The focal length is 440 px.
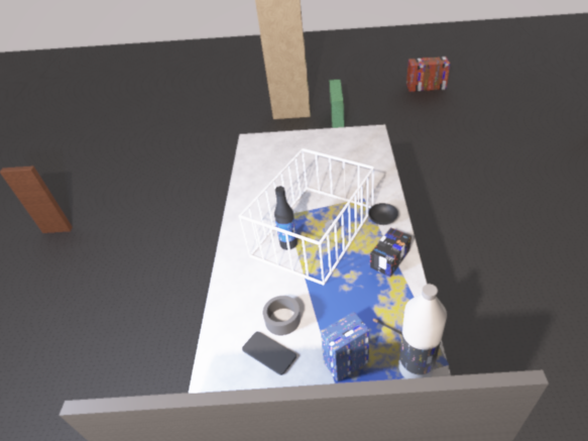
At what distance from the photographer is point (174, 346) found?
2220 millimetres

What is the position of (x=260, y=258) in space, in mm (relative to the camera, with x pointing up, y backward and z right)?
(-122, -1395, -104)

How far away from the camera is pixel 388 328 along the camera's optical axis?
1.165 metres

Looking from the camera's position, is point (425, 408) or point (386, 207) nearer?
point (425, 408)

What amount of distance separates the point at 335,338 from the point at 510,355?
4.541 ft

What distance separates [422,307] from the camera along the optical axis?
2.891 ft

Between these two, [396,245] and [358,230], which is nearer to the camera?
[396,245]

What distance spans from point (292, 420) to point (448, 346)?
1.610 metres

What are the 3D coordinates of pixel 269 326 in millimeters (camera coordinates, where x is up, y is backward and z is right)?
(-283, -1174, -64)

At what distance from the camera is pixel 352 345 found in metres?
1.002

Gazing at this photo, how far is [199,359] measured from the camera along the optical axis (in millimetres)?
1166

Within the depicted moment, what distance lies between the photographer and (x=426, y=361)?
3.207ft

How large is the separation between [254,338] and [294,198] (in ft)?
1.932

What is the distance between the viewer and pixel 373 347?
3.705 ft

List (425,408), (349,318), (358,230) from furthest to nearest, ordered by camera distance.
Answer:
(358,230)
(349,318)
(425,408)

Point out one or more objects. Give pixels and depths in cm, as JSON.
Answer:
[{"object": "box", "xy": [390, 251], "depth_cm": 127.1}, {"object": "bottle", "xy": [284, 220], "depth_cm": 132.7}]

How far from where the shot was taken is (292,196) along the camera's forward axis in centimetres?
155.2

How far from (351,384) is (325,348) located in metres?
0.446
